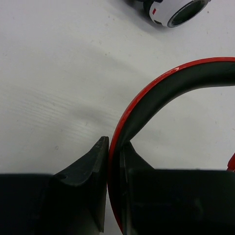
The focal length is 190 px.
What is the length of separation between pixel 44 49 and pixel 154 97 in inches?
6.96

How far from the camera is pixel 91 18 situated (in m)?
0.27

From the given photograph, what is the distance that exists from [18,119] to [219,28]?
1.405ft

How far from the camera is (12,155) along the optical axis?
0.21 m

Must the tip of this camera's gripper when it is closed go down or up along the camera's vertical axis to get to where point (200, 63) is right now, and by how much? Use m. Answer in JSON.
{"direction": "up", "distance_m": 0.050}

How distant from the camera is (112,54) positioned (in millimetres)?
277

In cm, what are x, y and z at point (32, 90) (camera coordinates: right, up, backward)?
(-9.8, 3.1, -22.3)

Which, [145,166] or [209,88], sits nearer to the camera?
[145,166]

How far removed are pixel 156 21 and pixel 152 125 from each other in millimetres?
160

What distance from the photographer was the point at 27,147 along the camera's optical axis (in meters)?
0.21

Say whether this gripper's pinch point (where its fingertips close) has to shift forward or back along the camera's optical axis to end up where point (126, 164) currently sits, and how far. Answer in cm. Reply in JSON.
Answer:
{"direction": "back", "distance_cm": 6.0}

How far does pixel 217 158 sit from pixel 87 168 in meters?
0.35

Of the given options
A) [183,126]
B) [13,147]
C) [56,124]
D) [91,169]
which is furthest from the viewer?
[183,126]

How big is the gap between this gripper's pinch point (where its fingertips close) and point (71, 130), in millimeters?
106

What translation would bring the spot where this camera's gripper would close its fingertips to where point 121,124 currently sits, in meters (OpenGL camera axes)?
(0.005, 0.014, 0.036)

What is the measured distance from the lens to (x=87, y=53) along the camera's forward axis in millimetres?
259

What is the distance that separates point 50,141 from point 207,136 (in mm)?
281

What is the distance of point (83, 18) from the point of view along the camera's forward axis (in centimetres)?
26.1

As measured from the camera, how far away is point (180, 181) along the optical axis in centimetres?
3.2

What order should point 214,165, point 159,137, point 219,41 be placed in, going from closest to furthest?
point 159,137 < point 214,165 < point 219,41

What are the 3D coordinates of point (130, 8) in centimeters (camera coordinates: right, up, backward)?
(2.0, 17.1, -29.9)

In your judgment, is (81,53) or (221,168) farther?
(221,168)

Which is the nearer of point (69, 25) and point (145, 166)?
point (145, 166)

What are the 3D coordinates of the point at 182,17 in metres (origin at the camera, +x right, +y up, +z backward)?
(0.098, 0.151, -0.288)

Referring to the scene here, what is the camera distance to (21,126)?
0.704 ft

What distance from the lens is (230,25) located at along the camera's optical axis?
42.7 cm

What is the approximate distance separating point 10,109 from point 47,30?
10.7 cm
